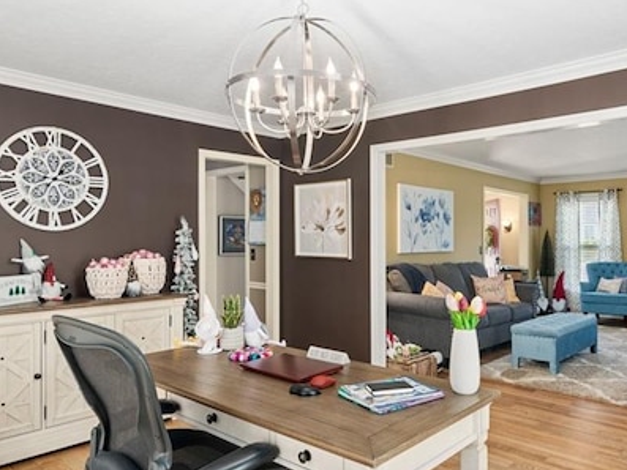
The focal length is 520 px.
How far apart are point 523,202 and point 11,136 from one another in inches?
298

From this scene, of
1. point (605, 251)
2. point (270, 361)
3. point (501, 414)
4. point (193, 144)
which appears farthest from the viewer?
point (605, 251)

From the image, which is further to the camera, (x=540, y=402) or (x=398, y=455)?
(x=540, y=402)

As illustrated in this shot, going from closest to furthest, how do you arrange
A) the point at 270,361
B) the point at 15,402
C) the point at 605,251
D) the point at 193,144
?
1. the point at 270,361
2. the point at 15,402
3. the point at 193,144
4. the point at 605,251

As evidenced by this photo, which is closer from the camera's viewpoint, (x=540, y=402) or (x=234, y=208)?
(x=540, y=402)

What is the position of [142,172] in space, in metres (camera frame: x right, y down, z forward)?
(-1.30, -0.48, 4.19)

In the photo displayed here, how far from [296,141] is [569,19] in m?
1.58

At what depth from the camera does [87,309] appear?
3412mm

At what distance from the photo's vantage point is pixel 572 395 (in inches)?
163

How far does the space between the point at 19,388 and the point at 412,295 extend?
11.4 feet

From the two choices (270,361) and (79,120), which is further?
(79,120)

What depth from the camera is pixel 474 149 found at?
20.3 ft

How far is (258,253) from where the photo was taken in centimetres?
543

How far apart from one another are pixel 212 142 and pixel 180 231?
0.85 metres

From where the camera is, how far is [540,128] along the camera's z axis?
3300 mm

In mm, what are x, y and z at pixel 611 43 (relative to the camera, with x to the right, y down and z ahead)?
(1651, -1059, 2749)

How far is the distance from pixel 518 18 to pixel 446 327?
10.3ft

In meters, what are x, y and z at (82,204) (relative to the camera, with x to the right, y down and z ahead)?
(-1.62, -0.21, 3.88)

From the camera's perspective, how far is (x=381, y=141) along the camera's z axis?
420cm

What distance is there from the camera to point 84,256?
387 cm

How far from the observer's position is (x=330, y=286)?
454 cm

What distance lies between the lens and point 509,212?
30.1 ft

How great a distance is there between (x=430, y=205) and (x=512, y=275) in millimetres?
2576
